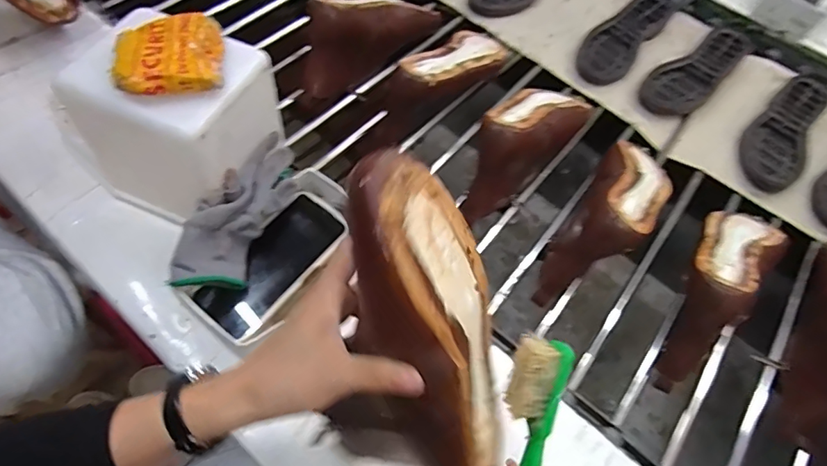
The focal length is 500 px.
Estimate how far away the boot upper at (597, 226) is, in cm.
61.7
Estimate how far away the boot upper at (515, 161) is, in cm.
65.7
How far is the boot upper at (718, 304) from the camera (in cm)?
58.4
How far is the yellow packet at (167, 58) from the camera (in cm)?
44.0
